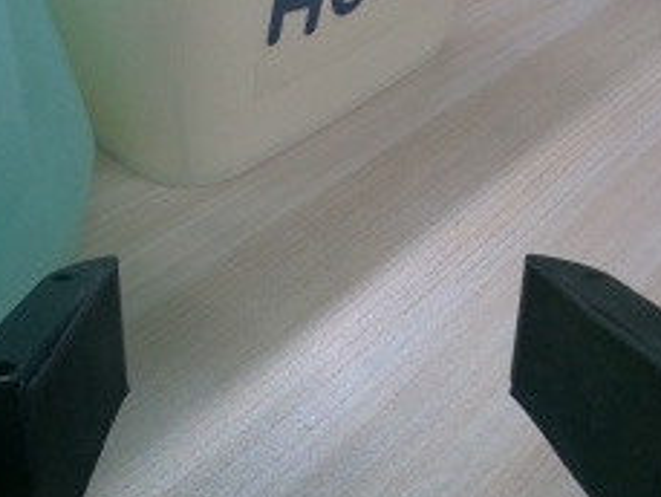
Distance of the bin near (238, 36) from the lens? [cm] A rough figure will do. about 15cm
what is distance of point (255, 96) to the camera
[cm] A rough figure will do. about 17cm
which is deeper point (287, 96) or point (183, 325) point (287, 96)
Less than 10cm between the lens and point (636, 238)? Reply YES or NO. NO
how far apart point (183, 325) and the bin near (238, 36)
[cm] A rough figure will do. about 7cm
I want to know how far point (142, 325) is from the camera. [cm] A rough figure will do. about 15cm
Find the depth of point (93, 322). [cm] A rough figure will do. about 8cm
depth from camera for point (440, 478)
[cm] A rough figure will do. about 13cm
